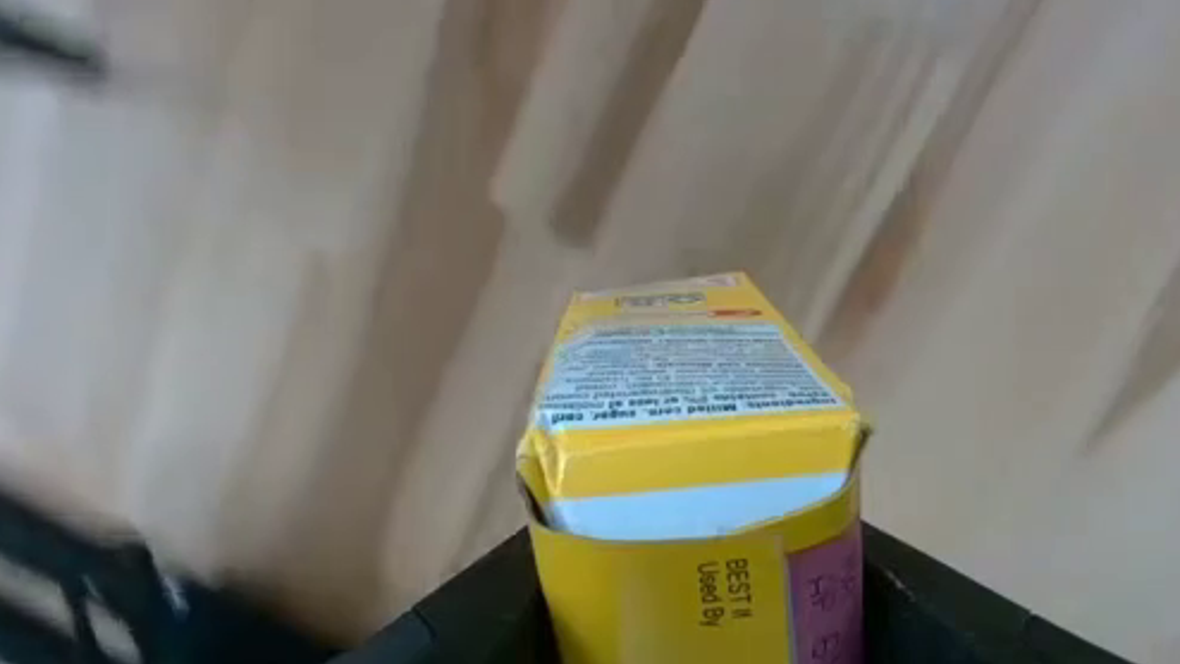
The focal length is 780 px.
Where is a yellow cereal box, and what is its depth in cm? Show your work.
Location: (691, 443)
Edge pixels: (538, 563), (860, 555)
Apparent size = √((860 - 538)² + (563 - 555)²) = 322 px
Real size ≈ 3.4 cm
Depth = focal length × real size / apparent size = 780 × 3.4 / 322 = 8.2 cm
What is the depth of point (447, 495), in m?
0.322
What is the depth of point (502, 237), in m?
0.291
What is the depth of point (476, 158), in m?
0.285
